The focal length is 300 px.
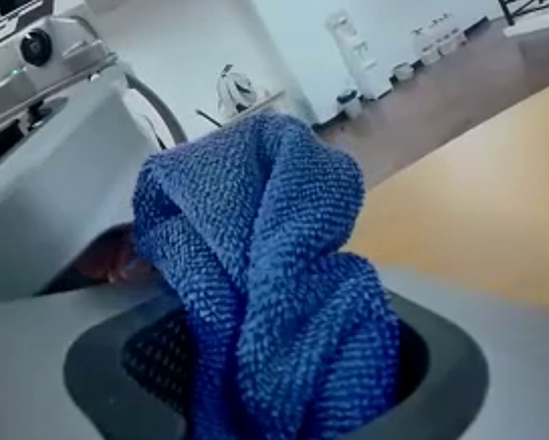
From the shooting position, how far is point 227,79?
2.717 metres

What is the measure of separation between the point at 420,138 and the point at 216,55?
254.7 cm

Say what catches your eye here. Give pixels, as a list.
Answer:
- bunched blue cloth (257, 295)

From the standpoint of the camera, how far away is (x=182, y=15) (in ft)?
9.886

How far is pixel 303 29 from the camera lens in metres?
3.197

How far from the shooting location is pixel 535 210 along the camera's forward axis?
5.85 inches

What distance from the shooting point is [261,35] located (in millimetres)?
3227

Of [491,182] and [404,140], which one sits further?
[404,140]

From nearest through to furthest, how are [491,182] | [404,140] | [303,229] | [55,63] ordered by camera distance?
1. [303,229]
2. [55,63]
3. [491,182]
4. [404,140]

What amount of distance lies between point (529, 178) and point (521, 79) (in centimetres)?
260.5

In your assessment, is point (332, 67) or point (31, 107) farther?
point (332, 67)

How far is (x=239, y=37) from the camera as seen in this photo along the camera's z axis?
126.07 inches

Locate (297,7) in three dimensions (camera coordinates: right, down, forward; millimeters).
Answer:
(278, -2541, 3064)

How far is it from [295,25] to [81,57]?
379.3 cm

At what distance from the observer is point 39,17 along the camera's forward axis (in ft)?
0.377

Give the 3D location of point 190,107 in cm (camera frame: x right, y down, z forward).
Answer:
(-103.0, -129.7, 343.4)

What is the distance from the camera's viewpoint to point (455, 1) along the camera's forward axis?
328.7cm

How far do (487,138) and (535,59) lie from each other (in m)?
2.845
